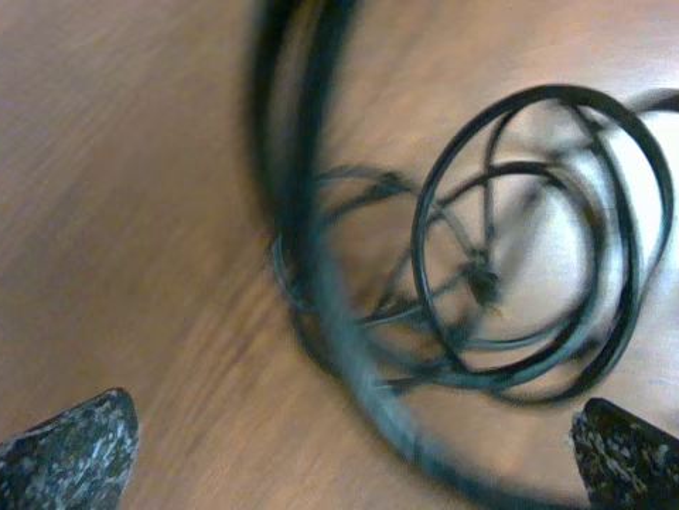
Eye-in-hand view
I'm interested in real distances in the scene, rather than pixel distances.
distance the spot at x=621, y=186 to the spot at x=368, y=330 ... 200 mm
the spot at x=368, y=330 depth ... 291 mm
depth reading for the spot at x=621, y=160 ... 308 mm
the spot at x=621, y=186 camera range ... 303 mm
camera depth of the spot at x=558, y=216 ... 302 mm
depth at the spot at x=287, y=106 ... 322 mm
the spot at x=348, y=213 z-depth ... 306 mm
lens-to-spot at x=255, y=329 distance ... 294 mm
